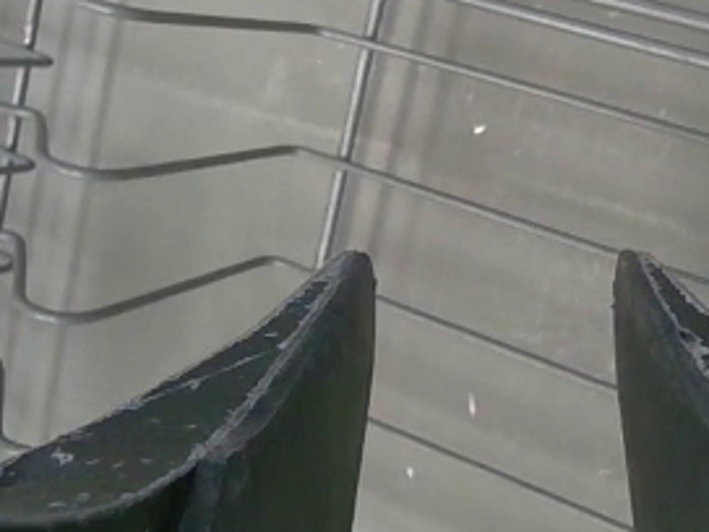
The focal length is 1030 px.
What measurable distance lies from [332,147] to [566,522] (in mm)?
115

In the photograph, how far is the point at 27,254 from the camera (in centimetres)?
34.5

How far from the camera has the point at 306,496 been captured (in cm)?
10.2

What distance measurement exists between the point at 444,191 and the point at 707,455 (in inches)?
7.40

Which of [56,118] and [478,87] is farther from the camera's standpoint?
[56,118]

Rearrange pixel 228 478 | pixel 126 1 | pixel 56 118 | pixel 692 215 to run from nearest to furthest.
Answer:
pixel 228 478
pixel 692 215
pixel 126 1
pixel 56 118

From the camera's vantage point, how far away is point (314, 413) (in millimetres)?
105

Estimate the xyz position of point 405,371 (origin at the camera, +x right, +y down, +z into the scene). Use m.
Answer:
(0.014, 0.028, 0.279)

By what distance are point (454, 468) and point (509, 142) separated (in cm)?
8.7

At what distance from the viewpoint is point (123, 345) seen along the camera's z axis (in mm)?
329

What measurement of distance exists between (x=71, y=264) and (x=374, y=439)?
4.52 inches

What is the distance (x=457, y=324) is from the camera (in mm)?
269

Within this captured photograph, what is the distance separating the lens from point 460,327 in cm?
26.8

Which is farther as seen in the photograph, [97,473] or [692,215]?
[692,215]

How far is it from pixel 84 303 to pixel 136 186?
0.140 feet

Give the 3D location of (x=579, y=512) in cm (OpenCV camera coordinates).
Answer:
(5.7, 6.1, 25.9)

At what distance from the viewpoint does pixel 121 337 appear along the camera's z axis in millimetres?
329

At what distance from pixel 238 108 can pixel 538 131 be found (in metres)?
0.091

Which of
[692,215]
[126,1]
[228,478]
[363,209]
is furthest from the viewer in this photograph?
[126,1]

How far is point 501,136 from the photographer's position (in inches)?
10.03

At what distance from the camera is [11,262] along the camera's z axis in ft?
1.132

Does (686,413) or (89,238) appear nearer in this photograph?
(686,413)

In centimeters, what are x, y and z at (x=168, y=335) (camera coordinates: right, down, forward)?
(-5.4, 1.9, 32.0)
